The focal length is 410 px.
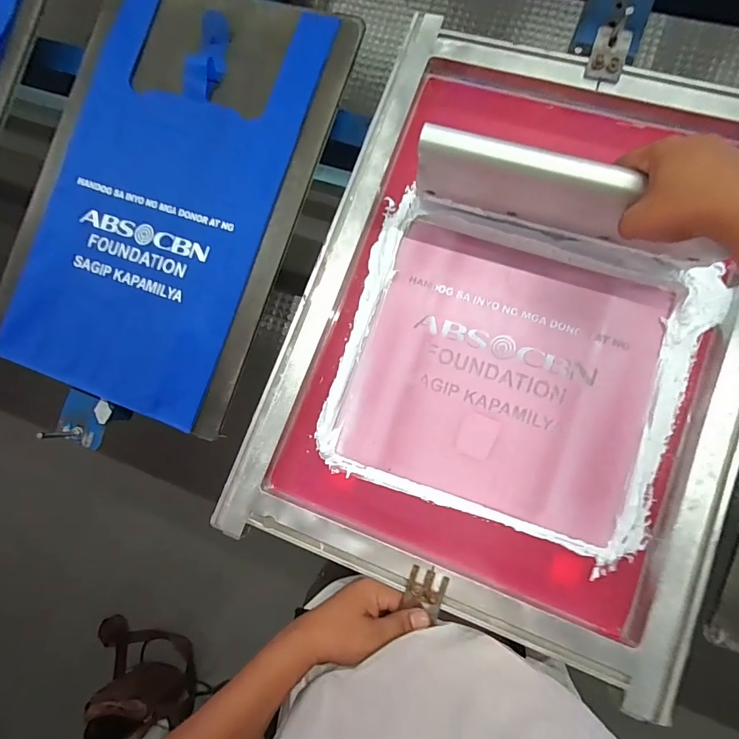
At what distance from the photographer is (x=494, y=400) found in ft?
1.575

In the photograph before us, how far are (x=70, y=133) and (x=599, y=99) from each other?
719mm

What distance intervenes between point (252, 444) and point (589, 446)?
37.3 centimetres

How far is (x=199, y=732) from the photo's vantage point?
318 mm

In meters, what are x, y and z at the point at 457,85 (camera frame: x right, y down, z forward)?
(0.109, -0.357, 0.539)

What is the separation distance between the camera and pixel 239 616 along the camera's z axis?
1765 mm

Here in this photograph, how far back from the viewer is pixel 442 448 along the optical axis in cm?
47.5

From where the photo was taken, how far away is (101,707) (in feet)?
3.470

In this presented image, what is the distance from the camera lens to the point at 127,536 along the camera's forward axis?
1.567 meters

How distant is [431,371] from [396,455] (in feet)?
0.349

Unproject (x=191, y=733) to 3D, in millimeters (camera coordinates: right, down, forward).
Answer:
(-145, 297, 317)

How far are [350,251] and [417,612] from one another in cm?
39.8

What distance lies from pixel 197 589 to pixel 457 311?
1.770 meters

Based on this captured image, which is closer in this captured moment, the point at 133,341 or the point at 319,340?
the point at 319,340

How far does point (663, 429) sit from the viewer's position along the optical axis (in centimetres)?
46.4

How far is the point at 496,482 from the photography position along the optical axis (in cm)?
46.7

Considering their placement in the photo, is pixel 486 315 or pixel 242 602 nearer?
pixel 486 315

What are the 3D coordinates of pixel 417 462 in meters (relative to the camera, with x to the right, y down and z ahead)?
(0.054, 0.107, 0.473)

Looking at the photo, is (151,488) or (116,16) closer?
(116,16)

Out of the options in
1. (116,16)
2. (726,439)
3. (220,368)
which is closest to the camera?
(726,439)

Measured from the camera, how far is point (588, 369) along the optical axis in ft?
1.576

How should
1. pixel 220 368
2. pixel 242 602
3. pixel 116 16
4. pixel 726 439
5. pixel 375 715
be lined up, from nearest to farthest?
pixel 375 715 < pixel 726 439 < pixel 220 368 < pixel 116 16 < pixel 242 602

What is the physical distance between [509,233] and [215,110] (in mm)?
436
